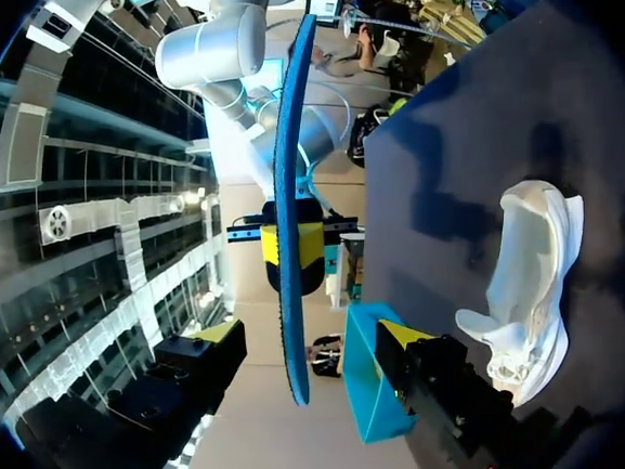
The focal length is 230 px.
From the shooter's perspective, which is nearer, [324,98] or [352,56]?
[352,56]

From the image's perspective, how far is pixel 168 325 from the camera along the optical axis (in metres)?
4.93

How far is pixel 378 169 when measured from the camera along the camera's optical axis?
831 millimetres

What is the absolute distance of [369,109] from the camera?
1.50 m

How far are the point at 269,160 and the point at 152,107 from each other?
5.87 metres

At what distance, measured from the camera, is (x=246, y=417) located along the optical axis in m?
1.60

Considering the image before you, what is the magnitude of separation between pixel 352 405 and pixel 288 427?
5.224 ft

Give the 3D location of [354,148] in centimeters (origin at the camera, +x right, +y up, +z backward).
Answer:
(32.4, 65.6, -165.3)

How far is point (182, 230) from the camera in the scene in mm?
5844

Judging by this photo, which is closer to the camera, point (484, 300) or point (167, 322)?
point (484, 300)

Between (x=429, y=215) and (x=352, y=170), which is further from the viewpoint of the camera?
(x=352, y=170)

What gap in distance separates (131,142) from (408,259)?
19.030 feet

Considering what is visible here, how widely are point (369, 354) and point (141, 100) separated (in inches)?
234.53

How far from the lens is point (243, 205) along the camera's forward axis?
235.4cm

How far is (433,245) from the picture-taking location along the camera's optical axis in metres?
0.47

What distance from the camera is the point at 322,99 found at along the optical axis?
1878 mm

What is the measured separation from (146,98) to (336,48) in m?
4.60

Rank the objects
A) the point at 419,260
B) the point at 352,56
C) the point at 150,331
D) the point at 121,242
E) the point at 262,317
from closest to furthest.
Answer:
1. the point at 419,260
2. the point at 352,56
3. the point at 262,317
4. the point at 121,242
5. the point at 150,331

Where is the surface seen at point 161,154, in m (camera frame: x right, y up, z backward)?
(-3.963, 2.125, -4.829)

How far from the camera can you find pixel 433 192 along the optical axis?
46.9 centimetres

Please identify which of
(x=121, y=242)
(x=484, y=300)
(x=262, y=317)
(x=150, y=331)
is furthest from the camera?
(x=150, y=331)

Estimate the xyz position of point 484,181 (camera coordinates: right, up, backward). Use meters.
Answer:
(0.293, 0.091, -0.301)

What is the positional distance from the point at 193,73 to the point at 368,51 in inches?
67.44
